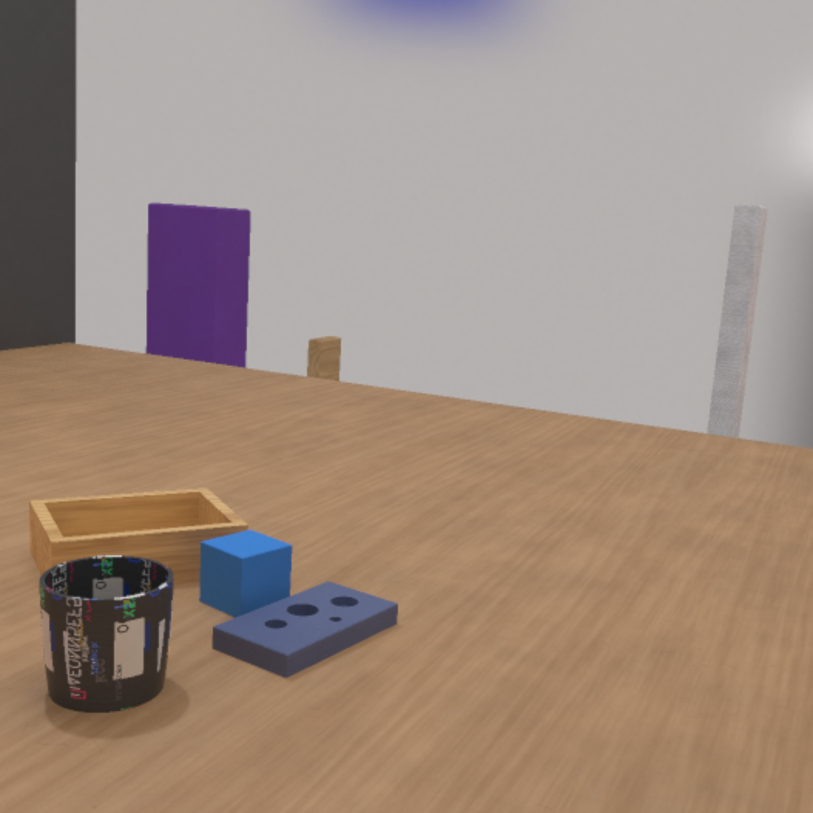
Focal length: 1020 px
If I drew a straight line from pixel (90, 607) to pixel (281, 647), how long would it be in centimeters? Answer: 9.0 cm
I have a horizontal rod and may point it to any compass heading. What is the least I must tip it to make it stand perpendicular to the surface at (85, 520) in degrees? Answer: 0 degrees
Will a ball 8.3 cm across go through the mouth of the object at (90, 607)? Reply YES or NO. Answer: NO
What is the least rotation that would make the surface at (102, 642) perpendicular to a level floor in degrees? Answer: 3 degrees
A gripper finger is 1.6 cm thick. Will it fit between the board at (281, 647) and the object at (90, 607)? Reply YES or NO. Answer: YES
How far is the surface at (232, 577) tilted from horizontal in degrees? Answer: 90 degrees
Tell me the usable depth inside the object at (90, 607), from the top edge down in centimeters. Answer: 4.5 cm
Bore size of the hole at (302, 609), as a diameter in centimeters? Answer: 1.5 cm
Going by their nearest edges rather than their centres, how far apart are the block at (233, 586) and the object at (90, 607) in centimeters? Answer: 6.1 cm
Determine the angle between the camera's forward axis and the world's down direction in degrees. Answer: 79 degrees
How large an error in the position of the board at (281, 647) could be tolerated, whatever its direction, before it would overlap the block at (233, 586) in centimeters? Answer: 1.0 cm
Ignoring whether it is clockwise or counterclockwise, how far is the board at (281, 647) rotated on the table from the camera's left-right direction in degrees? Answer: 54 degrees
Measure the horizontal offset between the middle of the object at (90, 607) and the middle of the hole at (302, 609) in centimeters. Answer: 9.9 cm
